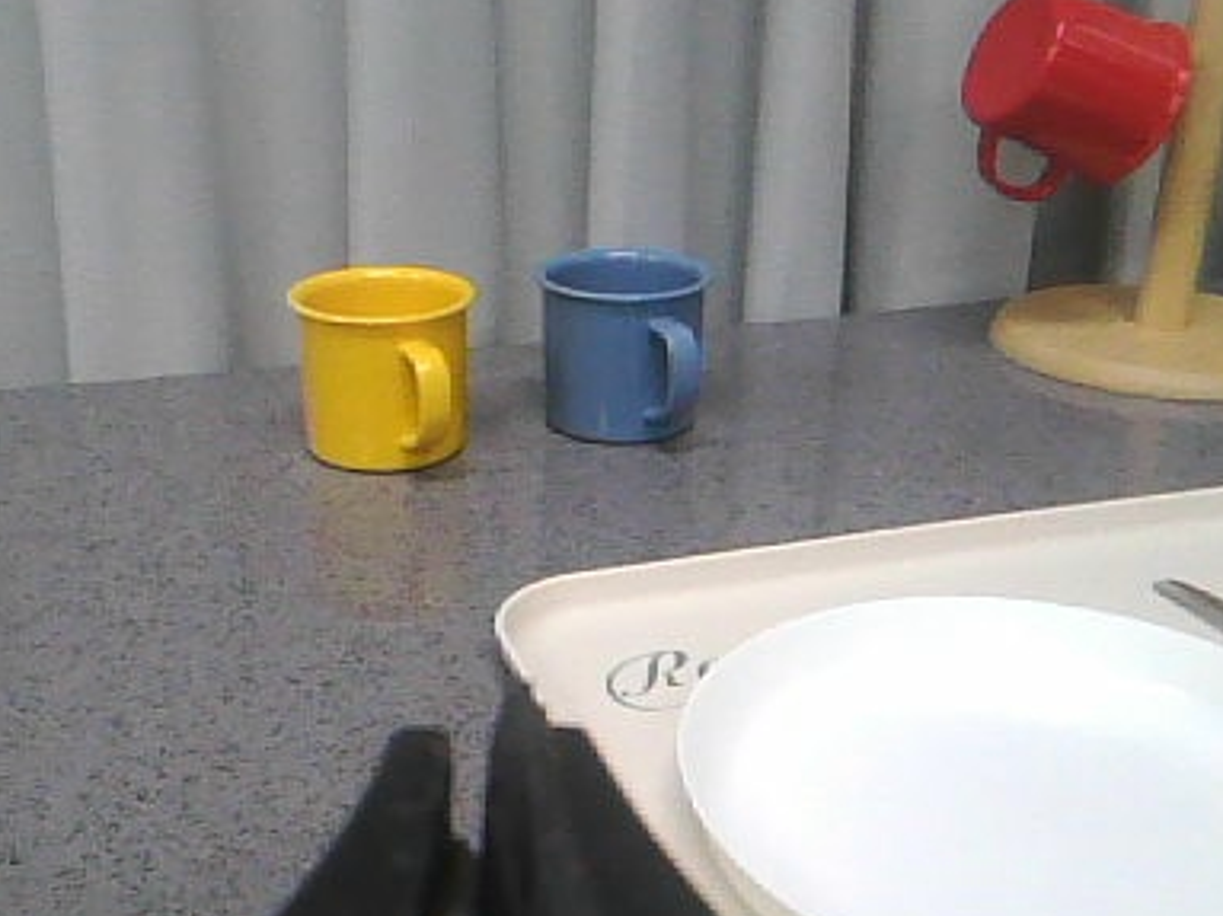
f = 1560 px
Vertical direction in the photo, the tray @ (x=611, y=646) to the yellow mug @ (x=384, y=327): up.
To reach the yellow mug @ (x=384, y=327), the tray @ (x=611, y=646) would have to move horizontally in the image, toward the left.
